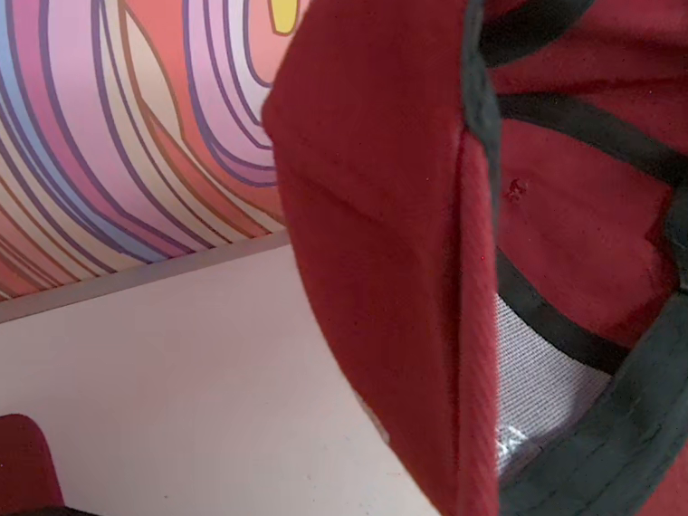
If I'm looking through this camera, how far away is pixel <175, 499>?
15.5 inches

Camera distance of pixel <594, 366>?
8.2 inches

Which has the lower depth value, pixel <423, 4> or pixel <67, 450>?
Pixel <423, 4>

